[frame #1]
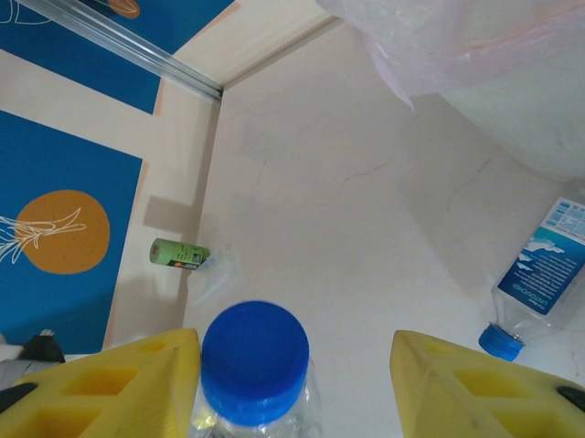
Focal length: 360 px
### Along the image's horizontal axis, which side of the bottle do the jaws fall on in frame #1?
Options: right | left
left

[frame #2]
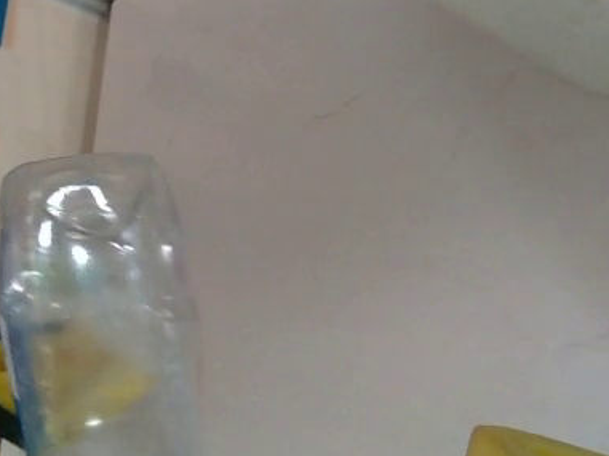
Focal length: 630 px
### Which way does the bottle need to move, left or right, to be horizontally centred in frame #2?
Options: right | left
right

